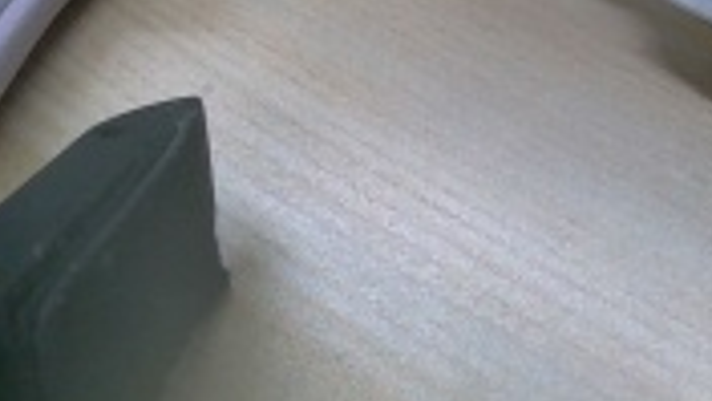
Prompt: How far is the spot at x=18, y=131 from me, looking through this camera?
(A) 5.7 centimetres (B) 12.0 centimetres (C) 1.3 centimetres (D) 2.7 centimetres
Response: B

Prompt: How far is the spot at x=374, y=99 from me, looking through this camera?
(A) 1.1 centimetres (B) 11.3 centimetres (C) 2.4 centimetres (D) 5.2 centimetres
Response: B

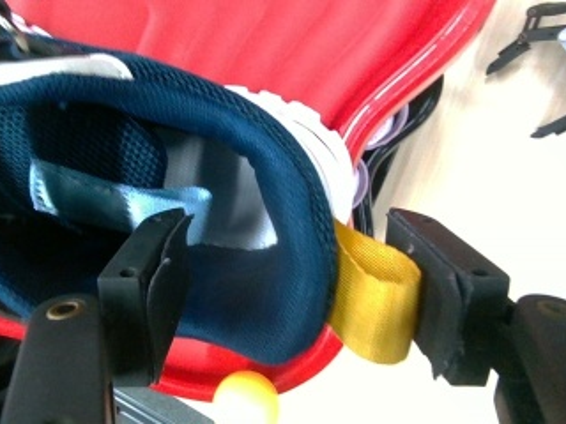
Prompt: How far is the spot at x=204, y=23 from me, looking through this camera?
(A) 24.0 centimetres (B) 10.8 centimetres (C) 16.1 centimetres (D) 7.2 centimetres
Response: C

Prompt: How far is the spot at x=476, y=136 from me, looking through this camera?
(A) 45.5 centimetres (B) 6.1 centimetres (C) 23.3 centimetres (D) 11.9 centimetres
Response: A

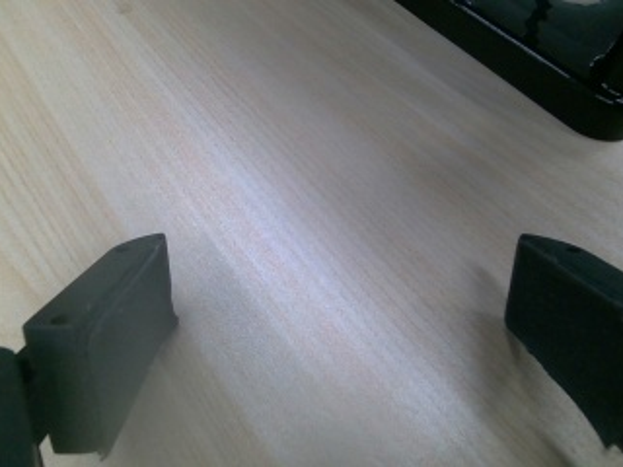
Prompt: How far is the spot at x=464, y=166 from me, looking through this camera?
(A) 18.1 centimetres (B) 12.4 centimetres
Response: B

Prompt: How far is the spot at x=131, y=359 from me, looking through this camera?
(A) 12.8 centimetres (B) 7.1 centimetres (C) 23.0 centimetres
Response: B

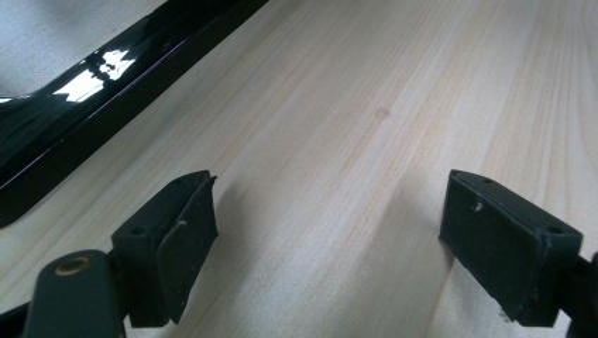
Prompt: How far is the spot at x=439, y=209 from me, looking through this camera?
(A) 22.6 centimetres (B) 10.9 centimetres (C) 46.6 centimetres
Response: B

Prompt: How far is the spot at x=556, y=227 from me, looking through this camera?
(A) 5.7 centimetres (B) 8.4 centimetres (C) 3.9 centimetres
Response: A

